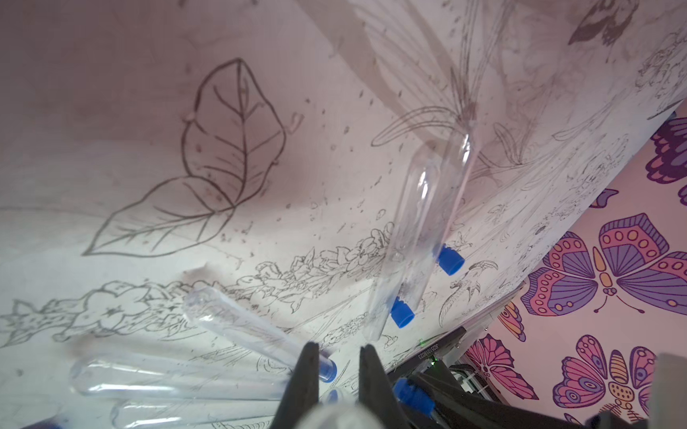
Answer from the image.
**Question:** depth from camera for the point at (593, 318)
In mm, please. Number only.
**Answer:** 494

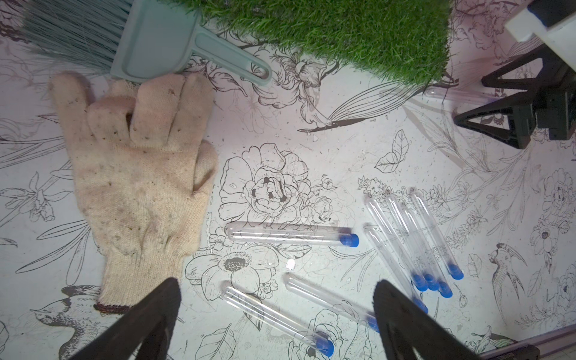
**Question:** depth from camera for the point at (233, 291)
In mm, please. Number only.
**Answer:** 221

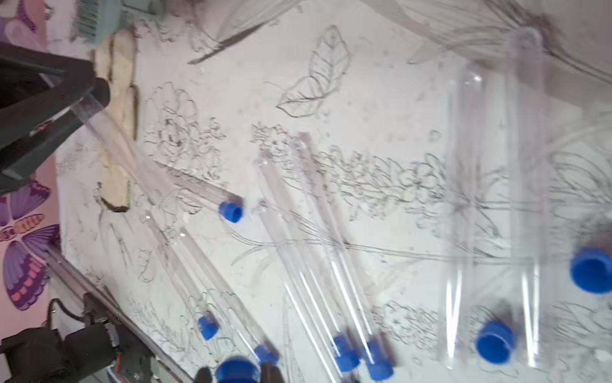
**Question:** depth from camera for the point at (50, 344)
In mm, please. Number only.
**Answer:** 391

